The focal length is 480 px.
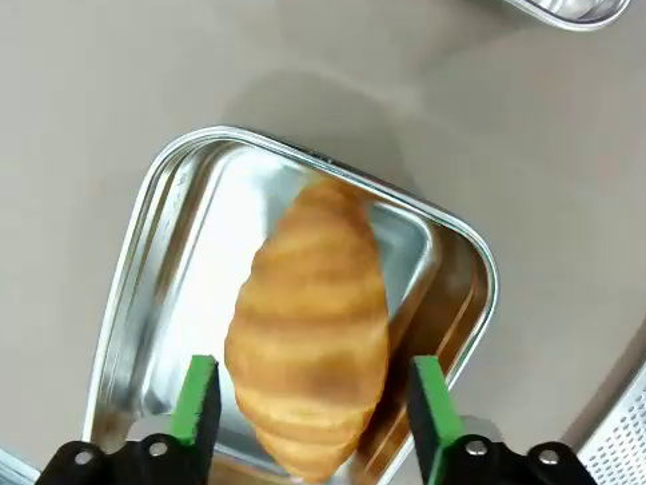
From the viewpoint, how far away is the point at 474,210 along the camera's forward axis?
0.675 feet

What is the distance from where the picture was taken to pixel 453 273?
19.3 cm

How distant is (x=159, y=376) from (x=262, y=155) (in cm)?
12.4

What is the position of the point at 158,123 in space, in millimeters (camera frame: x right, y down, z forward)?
(-72, -51, 197)

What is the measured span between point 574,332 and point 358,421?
123 millimetres

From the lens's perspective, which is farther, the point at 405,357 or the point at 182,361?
the point at 182,361

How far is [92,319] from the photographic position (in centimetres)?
22.9

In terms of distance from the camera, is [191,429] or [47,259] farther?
[47,259]

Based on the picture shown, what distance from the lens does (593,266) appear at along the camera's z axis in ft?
0.699

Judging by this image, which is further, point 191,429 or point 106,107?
point 106,107

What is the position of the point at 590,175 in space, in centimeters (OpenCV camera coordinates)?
(12.4, -3.0, 19.9)

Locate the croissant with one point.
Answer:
(310,326)

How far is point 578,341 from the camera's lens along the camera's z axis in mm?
226

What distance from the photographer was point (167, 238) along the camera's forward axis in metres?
0.198

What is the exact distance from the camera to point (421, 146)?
198mm

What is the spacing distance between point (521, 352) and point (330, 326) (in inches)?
4.46

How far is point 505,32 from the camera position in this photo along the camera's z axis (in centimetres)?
18.1

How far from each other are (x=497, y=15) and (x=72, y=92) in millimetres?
191
